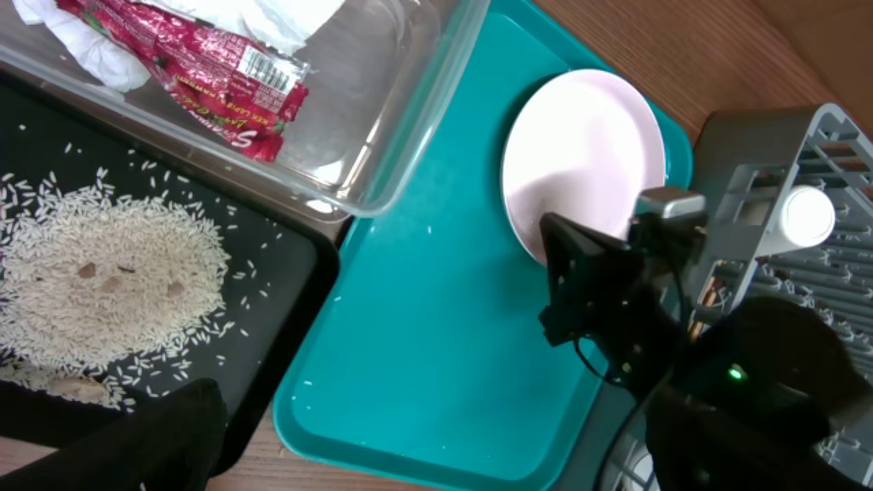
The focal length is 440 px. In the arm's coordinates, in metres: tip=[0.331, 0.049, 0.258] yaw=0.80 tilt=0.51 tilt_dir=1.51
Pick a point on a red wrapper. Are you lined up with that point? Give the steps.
Red wrapper: at (238, 87)
Going straight down, the gripper lands at: (301, 247)
Offset right in the image: about -0.040 m
Offset up in the image: about 0.106 m
Image right, in the arm's axes = (cos(yaw), sin(yaw)) = (cos(0.80), sin(0.80)) = (0.697, 0.717)
Image up, in the arm's axes = (-sin(yaw), cos(yaw)) = (-0.717, 0.697)
Move = offset right * image right + offset up * image up = -0.040 * (0.697, 0.717) + 0.106 * (-0.717, 0.697) = (-0.104, 0.045) m
New position = tip + move = (0.331, 0.049) + (-0.104, 0.045) = (0.227, 0.094) m
Length of the move = sqrt((-0.104)^2 + 0.045^2) = 0.113 m
Lined up (within 0.02 m)? 0.113 >= 0.02, so no
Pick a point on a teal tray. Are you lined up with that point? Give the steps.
Teal tray: at (431, 397)
Going straight down, the gripper lands at: (301, 247)
Offset right in the image: about 0.108 m
Offset up in the image: about -0.140 m
Image right, in the arm's axes = (cos(yaw), sin(yaw)) = (cos(0.80), sin(0.80)) = (0.697, 0.717)
Image up, in the arm's axes = (-sin(yaw), cos(yaw)) = (-0.717, 0.697)
Move = offset right * image right + offset up * image up = 0.108 * (0.697, 0.717) + (-0.140) * (-0.717, 0.697) = (0.176, -0.020) m
New position = tip + move = (0.331, 0.049) + (0.176, -0.020) = (0.507, 0.029) m
Length of the move = sqrt(0.176^2 + (-0.020)^2) = 0.177 m
Lined up (within 0.02 m)? 0.177 >= 0.02, so no
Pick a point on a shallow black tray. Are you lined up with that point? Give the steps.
Shallow black tray: at (44, 420)
Going straight down, the gripper lands at: (301, 247)
Offset right in the image: about -0.166 m
Offset up in the image: about -0.106 m
Image right, in the arm's axes = (cos(yaw), sin(yaw)) = (cos(0.80), sin(0.80)) = (0.697, 0.717)
Image up, in the arm's axes = (-sin(yaw), cos(yaw)) = (-0.717, 0.697)
Move = offset right * image right + offset up * image up = -0.166 * (0.697, 0.717) + (-0.106) * (-0.717, 0.697) = (-0.040, -0.193) m
New position = tip + move = (0.331, 0.049) + (-0.040, -0.193) = (0.291, -0.144) m
Length of the move = sqrt((-0.040)^2 + (-0.193)^2) = 0.197 m
Lined up (within 0.02 m)? 0.197 >= 0.02, so no
